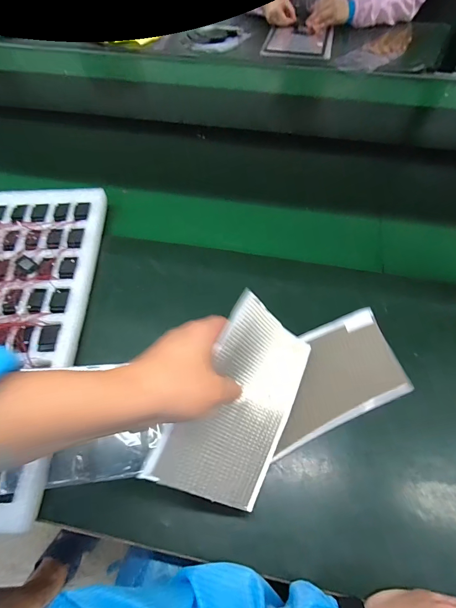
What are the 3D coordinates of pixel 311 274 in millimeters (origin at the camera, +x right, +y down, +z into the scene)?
(119, -41, 478)

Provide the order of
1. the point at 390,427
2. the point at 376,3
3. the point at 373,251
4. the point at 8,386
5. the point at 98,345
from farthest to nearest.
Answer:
the point at 376,3 → the point at 373,251 → the point at 98,345 → the point at 390,427 → the point at 8,386

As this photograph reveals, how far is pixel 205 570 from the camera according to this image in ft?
1.038

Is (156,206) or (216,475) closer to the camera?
(216,475)

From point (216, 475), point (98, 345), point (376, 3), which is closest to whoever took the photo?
point (216, 475)

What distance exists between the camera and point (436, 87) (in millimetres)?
820

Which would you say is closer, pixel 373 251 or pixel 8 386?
pixel 8 386

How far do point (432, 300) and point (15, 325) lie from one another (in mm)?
579

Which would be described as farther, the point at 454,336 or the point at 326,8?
the point at 326,8

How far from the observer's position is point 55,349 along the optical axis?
0.431 m

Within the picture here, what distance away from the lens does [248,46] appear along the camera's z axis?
95.5 cm

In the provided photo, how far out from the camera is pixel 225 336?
0.294 m

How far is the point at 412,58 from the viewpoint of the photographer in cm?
120.9

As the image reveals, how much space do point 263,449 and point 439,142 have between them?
0.947m

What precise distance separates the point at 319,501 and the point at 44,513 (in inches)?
11.75

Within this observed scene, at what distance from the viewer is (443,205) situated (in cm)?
74.4

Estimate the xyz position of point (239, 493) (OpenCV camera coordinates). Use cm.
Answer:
(1.1, 17.6, 31.2)

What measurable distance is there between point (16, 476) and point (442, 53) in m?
1.189

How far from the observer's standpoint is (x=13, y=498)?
344 mm

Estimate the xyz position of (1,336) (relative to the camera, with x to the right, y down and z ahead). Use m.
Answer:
(-0.297, 0.043, 0.441)

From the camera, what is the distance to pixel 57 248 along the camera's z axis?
51.2cm

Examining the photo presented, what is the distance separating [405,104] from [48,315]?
0.989 m

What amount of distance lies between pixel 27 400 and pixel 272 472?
0.277 m
